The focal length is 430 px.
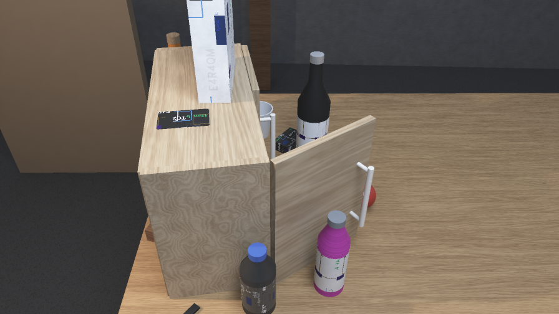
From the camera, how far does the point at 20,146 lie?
7.308 ft

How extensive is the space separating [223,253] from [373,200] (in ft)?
1.23

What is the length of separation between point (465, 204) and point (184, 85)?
2.228 ft

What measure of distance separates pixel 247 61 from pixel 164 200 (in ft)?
1.28

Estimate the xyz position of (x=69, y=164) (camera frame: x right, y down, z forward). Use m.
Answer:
(-1.118, 0.042, 2.306)

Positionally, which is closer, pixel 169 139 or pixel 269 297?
pixel 169 139

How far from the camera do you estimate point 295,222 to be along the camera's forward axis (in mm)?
745

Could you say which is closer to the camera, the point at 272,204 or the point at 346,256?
the point at 272,204

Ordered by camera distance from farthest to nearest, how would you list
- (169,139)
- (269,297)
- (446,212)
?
(446,212) > (269,297) > (169,139)

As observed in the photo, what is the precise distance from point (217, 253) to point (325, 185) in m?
0.22

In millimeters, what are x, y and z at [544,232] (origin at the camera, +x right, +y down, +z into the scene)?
(568, 163, 929)

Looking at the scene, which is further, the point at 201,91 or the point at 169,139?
the point at 201,91

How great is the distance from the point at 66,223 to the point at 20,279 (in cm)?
32.3

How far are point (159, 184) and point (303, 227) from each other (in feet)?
0.90

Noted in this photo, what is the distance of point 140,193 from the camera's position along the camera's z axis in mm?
2216

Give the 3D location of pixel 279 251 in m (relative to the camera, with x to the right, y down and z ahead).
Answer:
(0.001, 0.166, 0.761)

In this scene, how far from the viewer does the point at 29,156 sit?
2267mm

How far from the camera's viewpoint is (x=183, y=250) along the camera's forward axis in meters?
0.72

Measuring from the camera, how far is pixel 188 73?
86.3 centimetres

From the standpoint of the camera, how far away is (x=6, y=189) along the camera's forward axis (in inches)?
87.79

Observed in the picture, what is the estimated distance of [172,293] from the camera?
78.1 centimetres

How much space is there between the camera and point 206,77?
2.432ft

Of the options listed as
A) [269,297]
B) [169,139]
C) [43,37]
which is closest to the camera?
[169,139]
